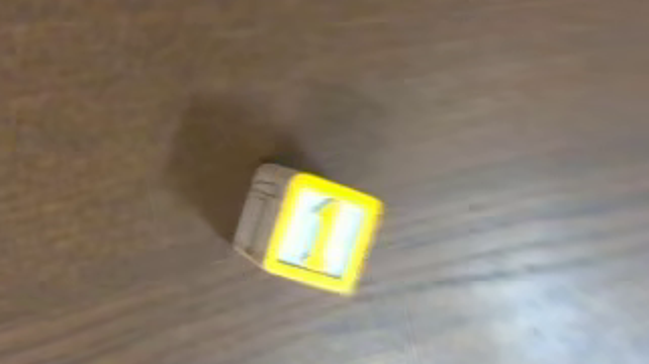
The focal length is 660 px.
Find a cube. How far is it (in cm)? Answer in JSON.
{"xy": [308, 219], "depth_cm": 18.7}
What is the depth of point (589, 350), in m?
0.280
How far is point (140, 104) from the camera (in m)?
0.195
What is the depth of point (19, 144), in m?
0.186
